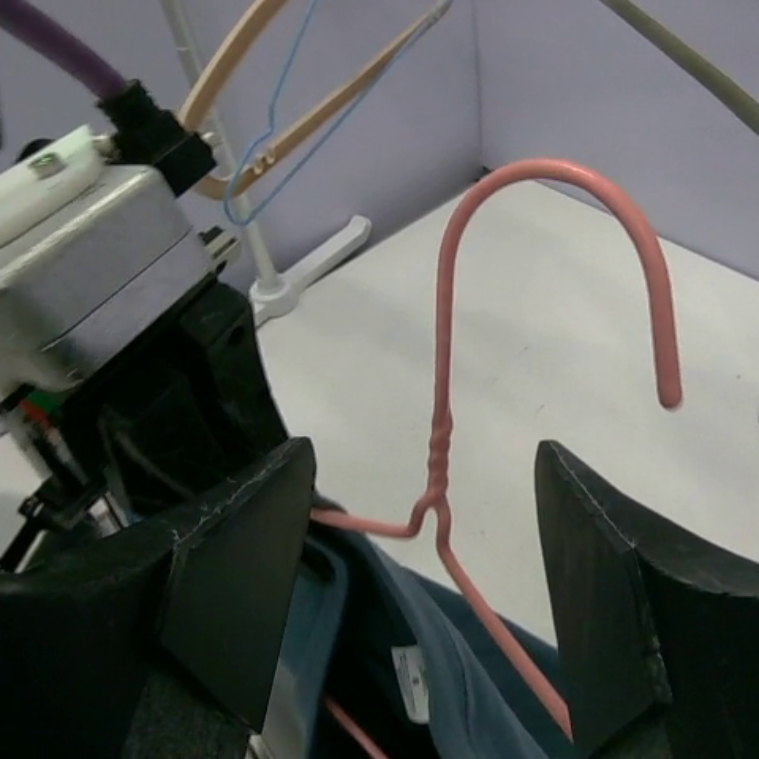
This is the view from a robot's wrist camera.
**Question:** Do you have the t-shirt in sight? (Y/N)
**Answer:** Y

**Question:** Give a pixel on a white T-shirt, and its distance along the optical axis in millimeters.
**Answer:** I don't see a white T-shirt.

